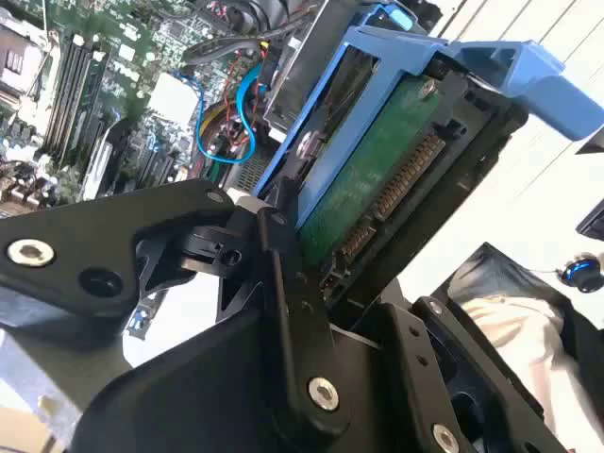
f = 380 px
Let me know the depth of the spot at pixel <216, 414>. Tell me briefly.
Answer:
Around 6.2 cm.
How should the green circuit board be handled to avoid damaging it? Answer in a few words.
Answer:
Gently, by its edges
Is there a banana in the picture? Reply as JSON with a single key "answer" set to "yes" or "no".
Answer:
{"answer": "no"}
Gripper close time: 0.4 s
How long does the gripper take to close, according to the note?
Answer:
0.4 s
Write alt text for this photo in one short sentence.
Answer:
A black robotic gripper holds a drive in a blue caddy above the inside of a computer.
